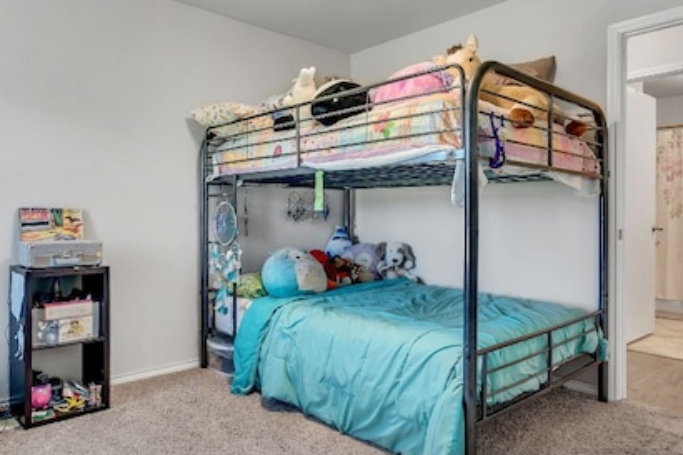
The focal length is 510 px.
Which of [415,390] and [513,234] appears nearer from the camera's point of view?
[415,390]

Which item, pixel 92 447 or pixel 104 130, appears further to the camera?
pixel 104 130

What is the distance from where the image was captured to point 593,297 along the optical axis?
3.01m

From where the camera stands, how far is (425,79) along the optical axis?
223cm

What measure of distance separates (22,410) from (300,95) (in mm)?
2120

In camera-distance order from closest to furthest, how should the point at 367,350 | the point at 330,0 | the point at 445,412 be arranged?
the point at 445,412 < the point at 367,350 < the point at 330,0

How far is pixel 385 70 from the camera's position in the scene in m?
4.08

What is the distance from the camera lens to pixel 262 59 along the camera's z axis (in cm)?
367

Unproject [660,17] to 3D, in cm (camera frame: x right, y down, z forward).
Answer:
(160, -106, 275)

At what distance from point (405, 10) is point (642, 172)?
92.7 inches

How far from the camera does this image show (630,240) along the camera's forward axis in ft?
12.9

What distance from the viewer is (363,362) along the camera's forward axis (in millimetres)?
2253

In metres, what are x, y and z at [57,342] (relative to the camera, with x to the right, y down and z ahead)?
(-1.40, 0.56, 2.38)

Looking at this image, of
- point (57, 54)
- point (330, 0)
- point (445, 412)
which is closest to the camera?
point (445, 412)

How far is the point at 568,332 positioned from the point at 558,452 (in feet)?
1.96

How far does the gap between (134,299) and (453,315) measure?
73.1 inches

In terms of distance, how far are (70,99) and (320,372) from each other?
2.01 m

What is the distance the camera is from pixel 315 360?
96.2 inches

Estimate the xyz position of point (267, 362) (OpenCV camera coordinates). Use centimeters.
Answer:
(-40, 71, 265)

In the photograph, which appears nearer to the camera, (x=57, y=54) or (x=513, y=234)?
(x=57, y=54)

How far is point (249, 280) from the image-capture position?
3.11 m

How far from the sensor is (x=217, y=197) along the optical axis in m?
3.44

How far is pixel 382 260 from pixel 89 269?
206 centimetres
